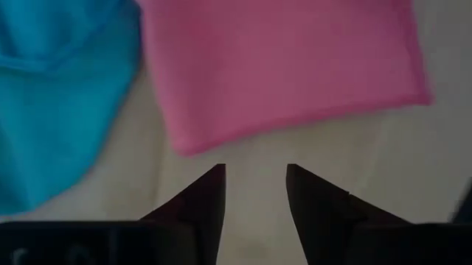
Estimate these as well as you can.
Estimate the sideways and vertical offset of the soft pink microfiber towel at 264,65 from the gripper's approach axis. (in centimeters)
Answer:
right 0.6; up 4.6
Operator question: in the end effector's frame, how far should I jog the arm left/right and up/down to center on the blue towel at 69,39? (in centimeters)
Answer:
left 11.5; up 6.1
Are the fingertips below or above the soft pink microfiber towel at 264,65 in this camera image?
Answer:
below
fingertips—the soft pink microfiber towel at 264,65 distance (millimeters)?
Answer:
72
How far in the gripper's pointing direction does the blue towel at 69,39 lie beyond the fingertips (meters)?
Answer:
0.062
